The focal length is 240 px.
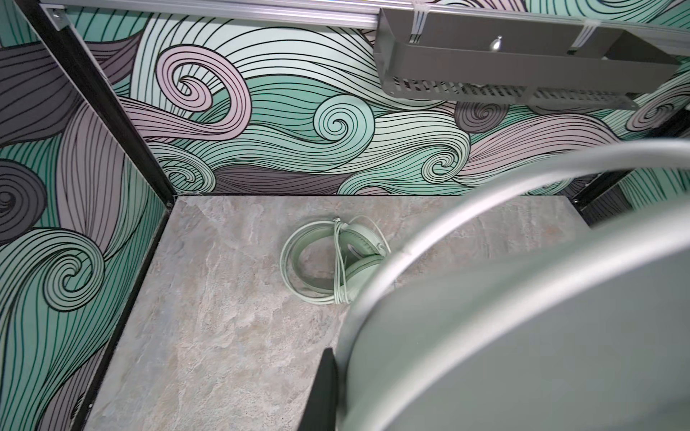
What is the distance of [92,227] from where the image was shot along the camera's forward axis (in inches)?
17.64

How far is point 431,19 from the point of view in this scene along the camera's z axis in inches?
14.42

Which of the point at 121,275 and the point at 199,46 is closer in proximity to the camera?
the point at 199,46

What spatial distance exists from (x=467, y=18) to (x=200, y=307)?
66.2 centimetres

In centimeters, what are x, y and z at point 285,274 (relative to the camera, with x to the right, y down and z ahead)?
(-11.5, 10.7, 51.6)

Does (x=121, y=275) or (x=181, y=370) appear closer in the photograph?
(x=181, y=370)

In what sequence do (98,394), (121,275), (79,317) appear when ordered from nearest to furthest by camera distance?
1. (98,394)
2. (79,317)
3. (121,275)

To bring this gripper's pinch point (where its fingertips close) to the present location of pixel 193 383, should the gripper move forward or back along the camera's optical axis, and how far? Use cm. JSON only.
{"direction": "forward", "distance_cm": 31.8}

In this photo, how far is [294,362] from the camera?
0.441 m

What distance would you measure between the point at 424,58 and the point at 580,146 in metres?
0.608

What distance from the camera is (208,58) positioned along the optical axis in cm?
42.8

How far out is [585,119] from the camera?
0.562m

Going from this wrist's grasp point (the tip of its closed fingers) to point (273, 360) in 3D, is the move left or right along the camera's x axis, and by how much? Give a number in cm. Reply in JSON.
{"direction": "left", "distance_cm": 12.0}

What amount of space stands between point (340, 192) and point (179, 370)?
510 millimetres

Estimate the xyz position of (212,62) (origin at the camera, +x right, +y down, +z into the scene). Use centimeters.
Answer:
(-22.8, -26.7, 43.4)

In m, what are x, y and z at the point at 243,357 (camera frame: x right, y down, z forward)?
(-0.176, 0.230, 0.439)

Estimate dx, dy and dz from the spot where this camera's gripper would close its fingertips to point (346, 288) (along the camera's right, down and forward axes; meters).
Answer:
(0.013, 0.066, 0.355)

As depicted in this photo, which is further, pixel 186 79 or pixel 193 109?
pixel 193 109

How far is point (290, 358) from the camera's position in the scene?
44.3 centimetres

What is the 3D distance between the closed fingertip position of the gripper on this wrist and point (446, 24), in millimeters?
467

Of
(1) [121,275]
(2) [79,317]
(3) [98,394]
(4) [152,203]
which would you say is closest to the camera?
(3) [98,394]

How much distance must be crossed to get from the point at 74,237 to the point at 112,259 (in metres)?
0.086

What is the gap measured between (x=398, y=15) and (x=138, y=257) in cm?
69.2

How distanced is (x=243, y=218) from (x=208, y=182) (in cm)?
14.4

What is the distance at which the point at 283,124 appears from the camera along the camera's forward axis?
53.4 centimetres

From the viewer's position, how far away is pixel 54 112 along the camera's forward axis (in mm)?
384

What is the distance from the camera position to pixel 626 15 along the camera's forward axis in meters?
0.407
